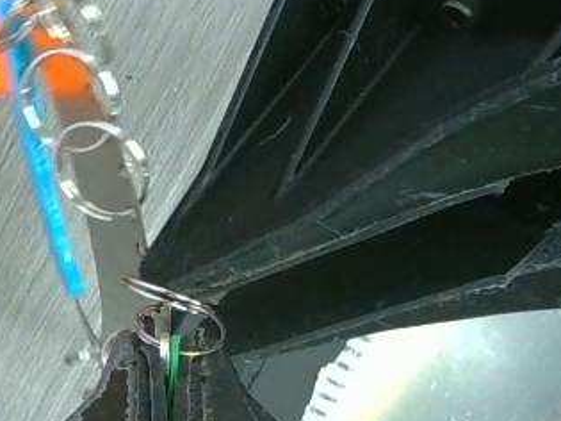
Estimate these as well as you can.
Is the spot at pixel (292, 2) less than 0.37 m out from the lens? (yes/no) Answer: yes
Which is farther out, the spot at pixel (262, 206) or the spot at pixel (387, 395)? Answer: The spot at pixel (387, 395) is farther.
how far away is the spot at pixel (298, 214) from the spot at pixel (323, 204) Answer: It comes to 0.006 m.
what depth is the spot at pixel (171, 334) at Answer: I'd estimate 0.133 m.
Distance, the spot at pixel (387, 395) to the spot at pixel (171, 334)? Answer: I'd say 0.354 m.
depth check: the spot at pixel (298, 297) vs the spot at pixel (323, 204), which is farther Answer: The farther one is the spot at pixel (298, 297).
